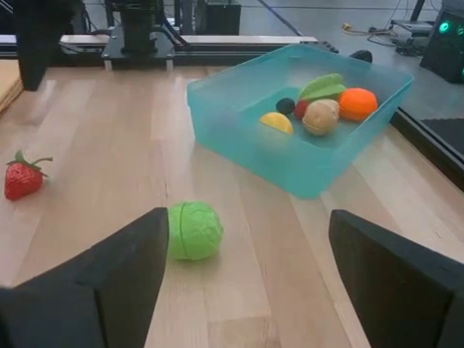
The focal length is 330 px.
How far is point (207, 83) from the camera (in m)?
0.390
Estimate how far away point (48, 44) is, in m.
0.254
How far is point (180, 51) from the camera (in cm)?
61.0
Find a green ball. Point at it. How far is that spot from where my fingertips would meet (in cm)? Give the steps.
Where the fingertips would meet: at (250, 231), depth ≈ 10.9 cm
Green ball: at (196, 230), depth ≈ 24.9 cm
Ahead = object depth - fingertip depth = 24.9 - 10.9 = 14.0 cm
Right of the fingertips ≈ -2.8 cm
Down from the fingertips ≈ 2.3 cm
Total distance = √(ahead² + right² + down²) = √(14.0² + (-2.8)² + 2.3²) = 14.5 cm
